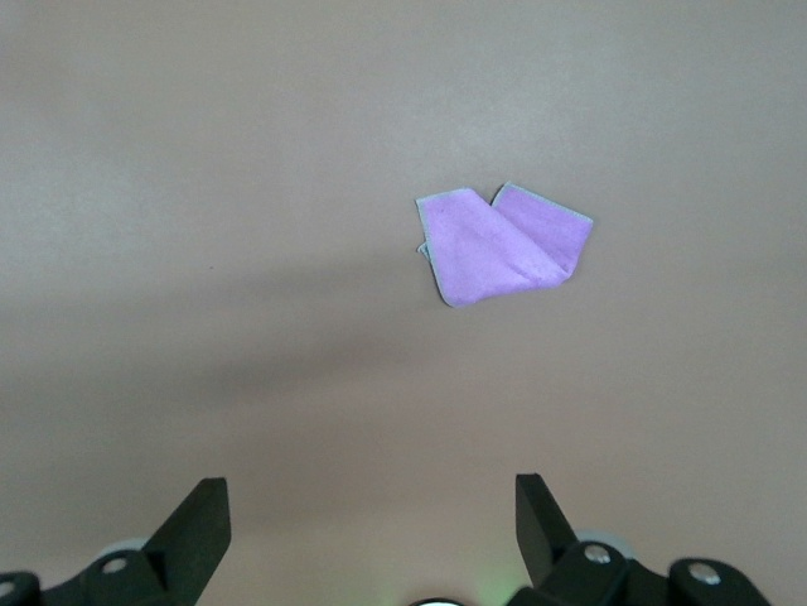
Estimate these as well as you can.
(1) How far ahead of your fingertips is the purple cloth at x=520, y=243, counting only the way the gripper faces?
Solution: 409mm forward.
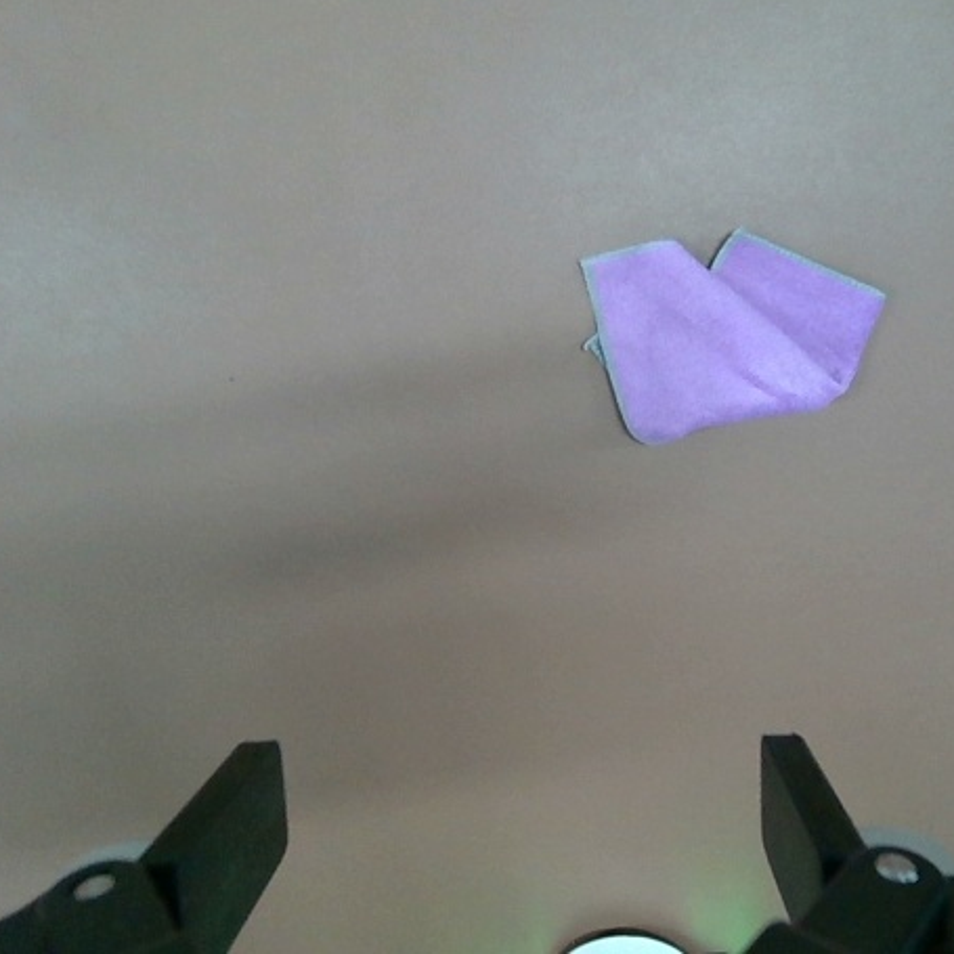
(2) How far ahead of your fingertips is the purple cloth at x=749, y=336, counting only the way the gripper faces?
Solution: 390mm forward.
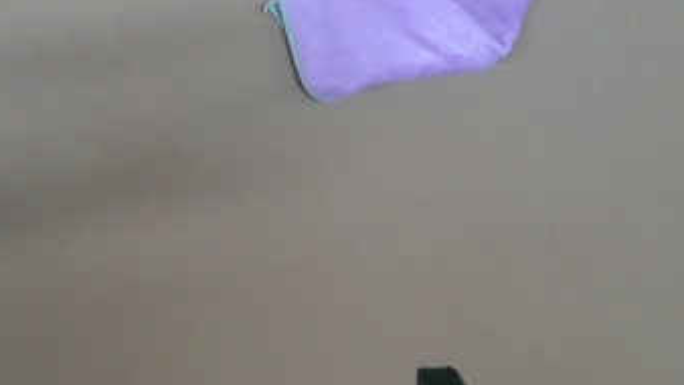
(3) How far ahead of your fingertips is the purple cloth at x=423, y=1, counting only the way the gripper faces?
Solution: 408mm forward.
